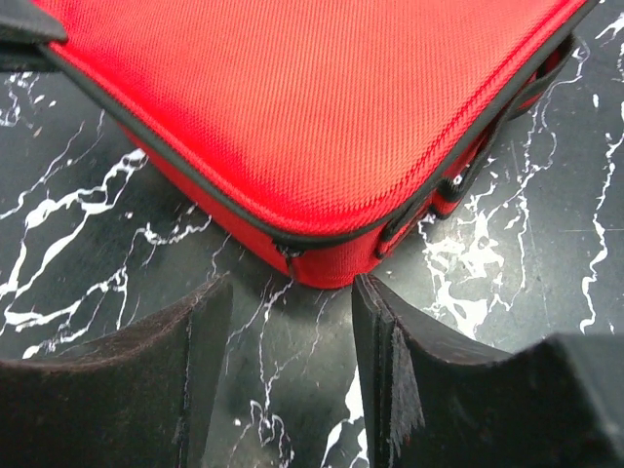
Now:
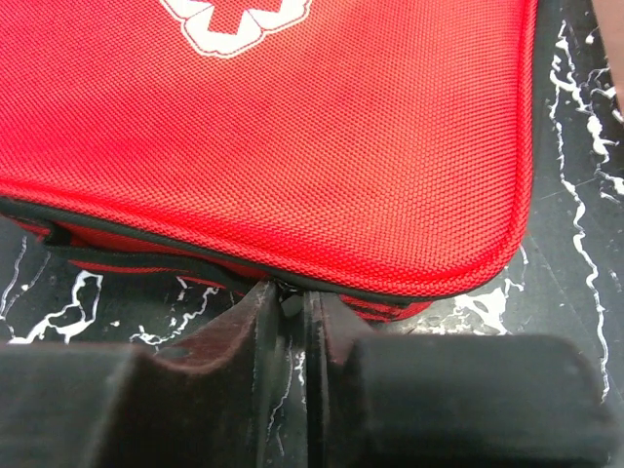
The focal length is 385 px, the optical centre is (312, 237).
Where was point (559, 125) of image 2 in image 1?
[612, 166]
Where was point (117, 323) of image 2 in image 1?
[130, 215]
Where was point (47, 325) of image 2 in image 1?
[75, 198]
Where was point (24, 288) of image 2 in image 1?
[69, 162]
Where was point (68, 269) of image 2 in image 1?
[107, 158]
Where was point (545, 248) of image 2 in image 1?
[548, 278]
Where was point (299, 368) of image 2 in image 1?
[268, 305]
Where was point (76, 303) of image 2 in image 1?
[103, 188]
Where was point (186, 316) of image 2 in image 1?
[188, 228]
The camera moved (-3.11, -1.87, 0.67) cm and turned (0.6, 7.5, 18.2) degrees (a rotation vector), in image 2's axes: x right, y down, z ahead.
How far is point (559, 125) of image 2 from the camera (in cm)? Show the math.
In image 1: (612, 166)
Lens distortion: small
Without the rotation = (612, 166) rotated by (-0.6, -7.5, -18.2) degrees = (506, 101)
Disparity in x = 506 - 559 = -53 px
Pixels from centre = 506 - 312 = 194 px
Depth = (focal length * move right - pixels from centre * move ahead) / disparity = (385 * (-3.11) - 194 * 0.67) / (-53) = (-1197.35 - 129.98) / (-53) = -1327.33 / (-53) = 25.0 cm
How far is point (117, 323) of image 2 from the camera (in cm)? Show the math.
In image 1: (130, 215)
Lens distortion: small
Without the rotation = (130, 215) rotated by (-0.6, -7.5, -18.2) degrees = (68, 288)
Disparity in x = 68 - 117 = -49 px
Pixels from centre = 68 - 312 = -244 px
Depth = (focal length * move right - pixels from centre * move ahead) / disparity = (385 * (-3.11) - (-244) * 0.67) / (-49) = (-1197.35 - (-163.48)) / (-49) = -1033.87 / (-49) = 21.1 cm
